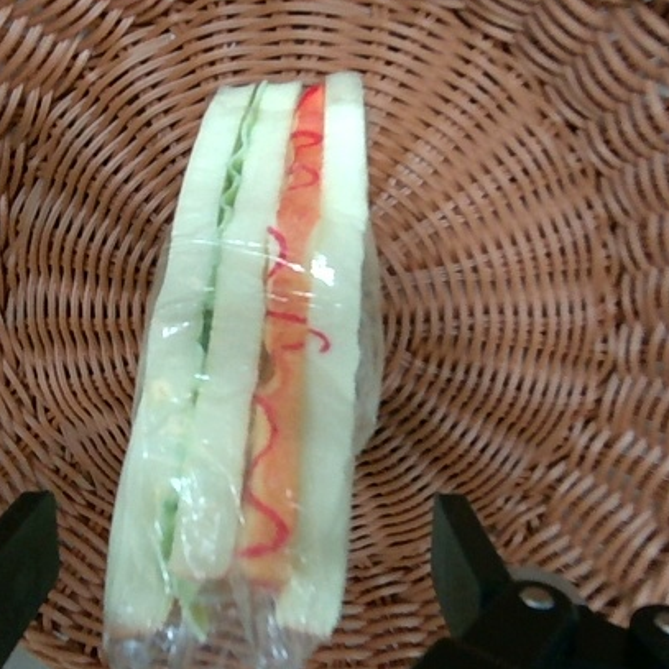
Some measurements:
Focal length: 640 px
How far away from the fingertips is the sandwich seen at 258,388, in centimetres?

The gap between the jaw tips and the sandwich seen at 258,388 is about 3.9 cm.

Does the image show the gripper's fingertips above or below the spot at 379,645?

The gripper's fingertips appear above the spot at 379,645 in the image.

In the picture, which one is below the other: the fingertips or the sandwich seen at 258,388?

The fingertips appear below the sandwich seen at 258,388 in the picture.

